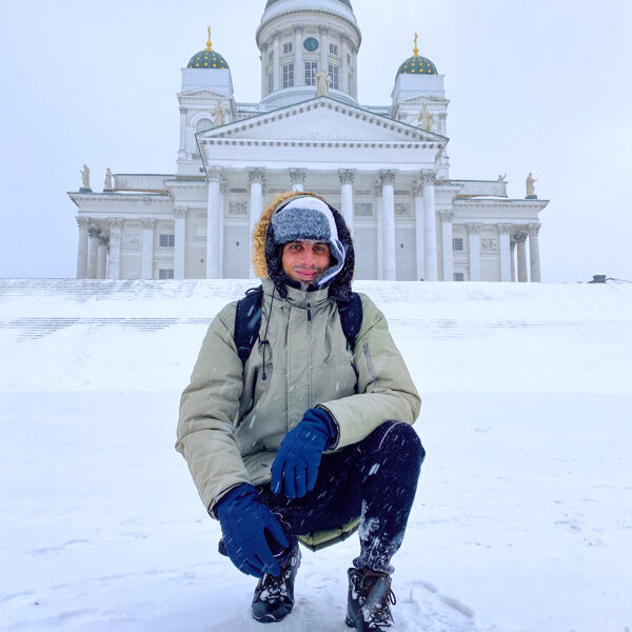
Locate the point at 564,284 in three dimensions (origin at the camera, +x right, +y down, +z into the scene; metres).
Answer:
(9.15, -1.15, 20.25)

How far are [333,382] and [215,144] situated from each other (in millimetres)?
30234

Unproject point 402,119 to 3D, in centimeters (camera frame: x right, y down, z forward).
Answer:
(661, -1494, 4172)

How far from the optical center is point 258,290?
2.43 metres

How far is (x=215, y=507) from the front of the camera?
1.85 metres

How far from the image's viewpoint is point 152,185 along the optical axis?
42375 mm

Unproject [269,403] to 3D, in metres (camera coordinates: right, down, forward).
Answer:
(-0.19, 0.36, 2.22)

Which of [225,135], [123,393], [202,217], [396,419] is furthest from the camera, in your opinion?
[202,217]

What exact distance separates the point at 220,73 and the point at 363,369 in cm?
4476

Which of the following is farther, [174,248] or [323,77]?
[174,248]

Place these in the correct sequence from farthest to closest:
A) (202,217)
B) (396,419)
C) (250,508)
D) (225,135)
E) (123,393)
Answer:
(202,217), (225,135), (123,393), (396,419), (250,508)

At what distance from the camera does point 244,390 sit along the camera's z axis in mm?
2293

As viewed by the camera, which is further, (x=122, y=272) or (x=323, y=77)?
(x=122, y=272)

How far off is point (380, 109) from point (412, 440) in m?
46.6

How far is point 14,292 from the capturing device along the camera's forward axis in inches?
756

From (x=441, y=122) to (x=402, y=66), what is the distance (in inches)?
241

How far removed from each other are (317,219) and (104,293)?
18.2 m

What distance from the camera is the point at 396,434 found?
2025 millimetres

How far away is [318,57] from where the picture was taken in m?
42.3

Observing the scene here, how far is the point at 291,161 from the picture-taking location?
101ft

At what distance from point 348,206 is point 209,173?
804 cm

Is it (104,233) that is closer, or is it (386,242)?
(386,242)

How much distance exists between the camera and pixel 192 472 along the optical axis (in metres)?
2.05
